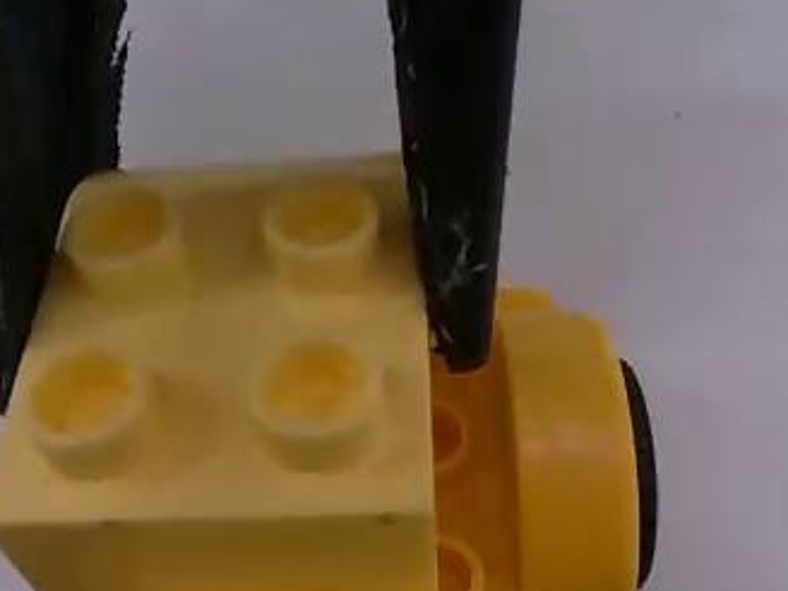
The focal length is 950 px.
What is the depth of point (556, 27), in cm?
17.6
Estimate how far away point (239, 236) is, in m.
0.079
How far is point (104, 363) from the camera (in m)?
0.073
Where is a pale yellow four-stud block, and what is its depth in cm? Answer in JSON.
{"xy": [193, 416], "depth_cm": 7.1}
